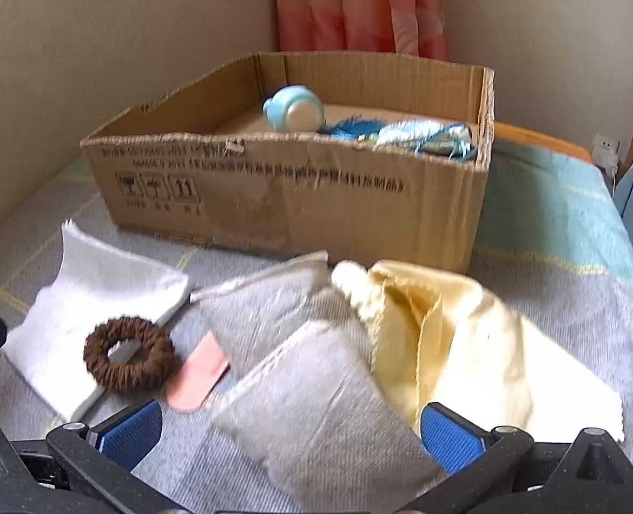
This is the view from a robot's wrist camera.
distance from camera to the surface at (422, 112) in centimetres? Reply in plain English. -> The distance from the camera to the surface at (422, 112) is 39.0 cm.
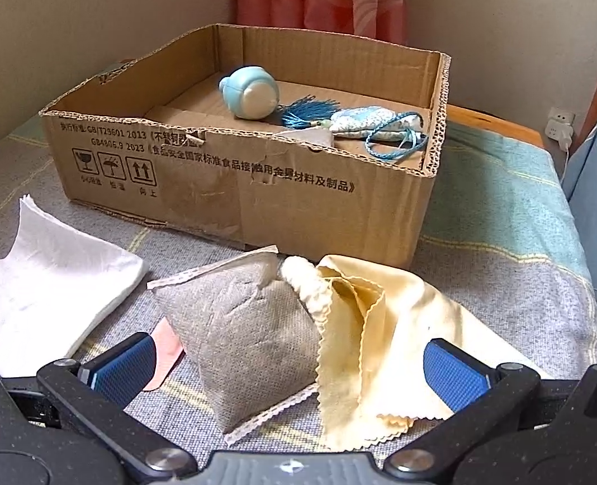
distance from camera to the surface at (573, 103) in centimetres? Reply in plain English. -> The distance from the camera to the surface at (573, 103) is 102.3 cm.
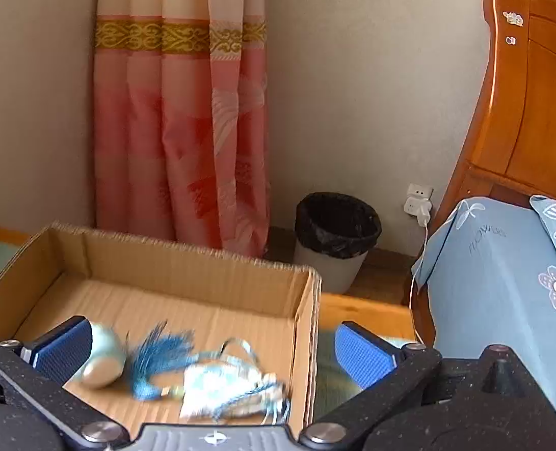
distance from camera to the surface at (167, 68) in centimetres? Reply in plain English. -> The distance from the camera to the surface at (167, 68) is 64.4 cm.
